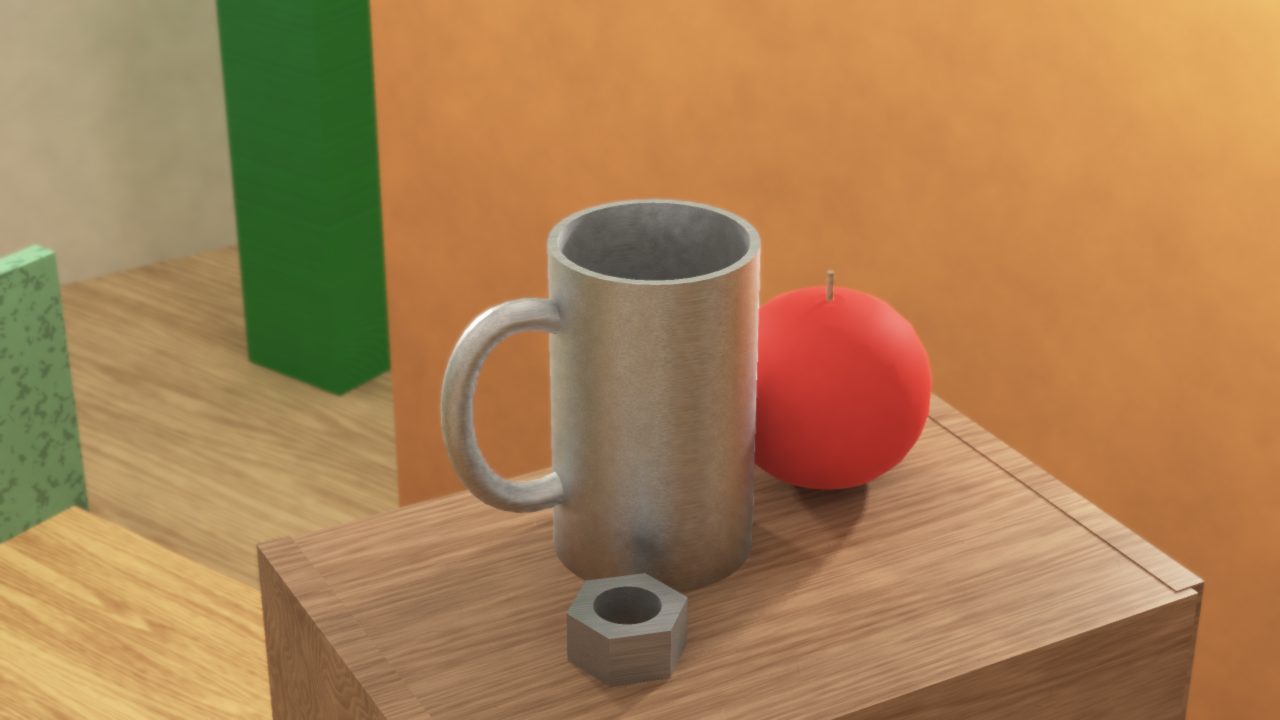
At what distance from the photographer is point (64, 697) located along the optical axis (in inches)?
51.50

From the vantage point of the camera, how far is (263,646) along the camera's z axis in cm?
135.7

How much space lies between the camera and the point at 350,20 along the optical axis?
2943 millimetres

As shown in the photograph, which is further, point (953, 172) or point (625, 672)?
point (953, 172)

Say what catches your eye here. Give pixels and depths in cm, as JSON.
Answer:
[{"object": "mug", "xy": [634, 392], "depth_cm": 64.8}]

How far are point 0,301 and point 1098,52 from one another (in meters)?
0.71

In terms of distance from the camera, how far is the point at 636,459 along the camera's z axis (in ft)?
2.16

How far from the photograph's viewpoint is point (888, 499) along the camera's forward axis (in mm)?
733

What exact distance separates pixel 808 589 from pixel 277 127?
242.3 cm

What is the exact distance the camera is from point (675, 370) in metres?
0.65

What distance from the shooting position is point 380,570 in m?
0.69

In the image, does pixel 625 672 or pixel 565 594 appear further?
pixel 565 594

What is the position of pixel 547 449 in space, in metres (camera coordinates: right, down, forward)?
(-0.073, 0.071, 1.707)

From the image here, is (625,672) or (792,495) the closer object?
(625,672)

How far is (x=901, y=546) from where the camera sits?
0.71 m

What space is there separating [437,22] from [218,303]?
1.90 m

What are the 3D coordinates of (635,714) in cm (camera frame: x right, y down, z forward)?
(-0.1, 10.2, 62.4)

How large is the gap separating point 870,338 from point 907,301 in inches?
29.29
